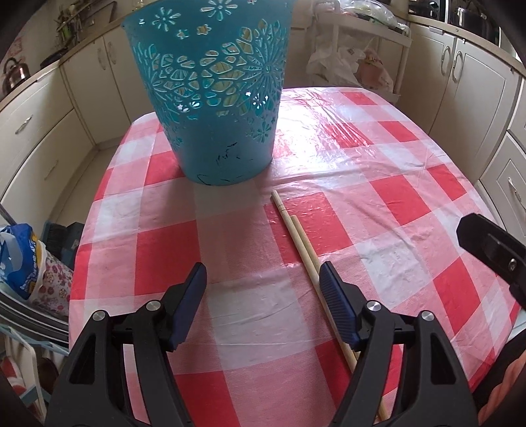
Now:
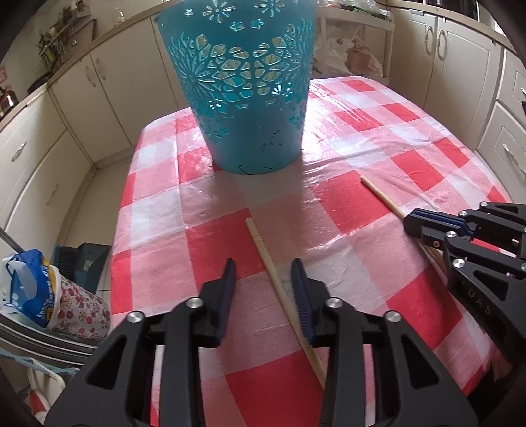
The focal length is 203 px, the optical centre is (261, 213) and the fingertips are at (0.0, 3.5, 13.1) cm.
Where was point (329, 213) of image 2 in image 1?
[277, 239]
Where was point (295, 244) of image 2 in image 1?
[229, 266]
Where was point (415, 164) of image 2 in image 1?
[398, 192]
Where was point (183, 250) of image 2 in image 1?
[132, 252]
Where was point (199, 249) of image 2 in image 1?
[144, 254]
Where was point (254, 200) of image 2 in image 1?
[203, 212]
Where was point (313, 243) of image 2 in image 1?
[249, 269]
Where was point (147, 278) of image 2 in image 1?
[99, 272]
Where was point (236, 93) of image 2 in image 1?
[186, 104]
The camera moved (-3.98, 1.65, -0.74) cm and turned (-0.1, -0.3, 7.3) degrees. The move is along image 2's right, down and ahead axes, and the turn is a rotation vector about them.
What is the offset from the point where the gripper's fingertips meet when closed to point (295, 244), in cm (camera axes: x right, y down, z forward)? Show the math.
In image 1: (229, 266)
Lens distortion: small
With the camera's turn undone = (229, 266) rotated by (0.1, 0.3, -7.3) degrees = (237, 269)
Parallax in x = 237 - 295 = -58 px
Pixels from centre = 237 - 261 = -24 px
Depth = (focal length · move right - pixels from centre · move ahead) / parallax = (203 · (-3.98) - (-24) · (-0.74)) / (-58) = (-807.94 - 17.76) / (-58) = -825.7 / (-58) = 14.2 cm
Right of the camera = (x - centre x) · depth / focal length = (295 - 261) · 14.2 / 203 = 2.4 cm
Down from the camera = (y - centre y) · depth / focal length = (244 - 213) · 14.2 / 203 = 2.2 cm
Offset = (right, down, depth) - fingertips = (2.4, 2.2, 14.2) - (0.0, 3.5, 13.1) = (2.4, -1.3, 1.1) cm
Would closing now pinch that exact spot? maybe
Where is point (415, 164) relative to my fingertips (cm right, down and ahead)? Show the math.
In image 1: (398, 192)
Lens distortion: too large to triangulate
Depth ≈ 17.8 cm
Right of the camera ≈ 17.5 cm
Down from the camera ≈ -5.6 cm
Offset = (right, down, depth) - fingertips = (17.5, -5.6, 17.8) - (0.0, 3.5, 13.1) = (17.5, -9.1, 4.7) cm
Would closing now pinch that exact spot? no
